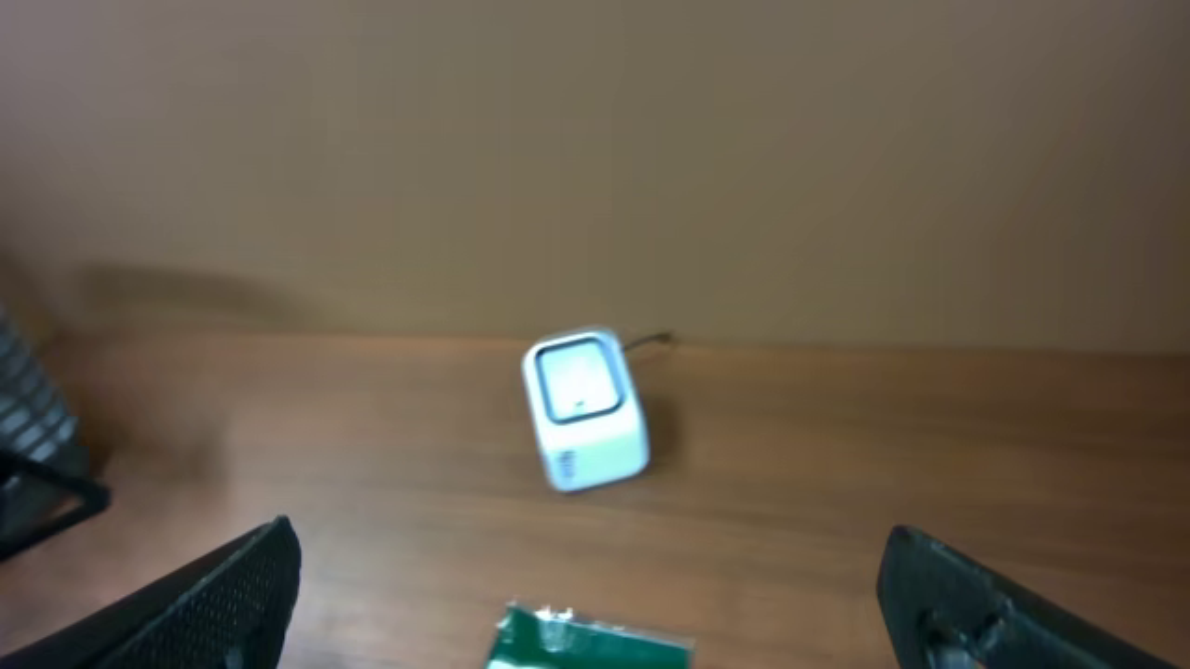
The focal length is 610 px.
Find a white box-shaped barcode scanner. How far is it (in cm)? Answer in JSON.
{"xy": [584, 406], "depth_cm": 53.0}
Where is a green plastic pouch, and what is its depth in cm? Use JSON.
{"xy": [547, 640], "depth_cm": 43.6}
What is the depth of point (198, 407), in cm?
70.7
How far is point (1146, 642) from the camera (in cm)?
38.6
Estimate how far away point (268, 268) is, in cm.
74.8
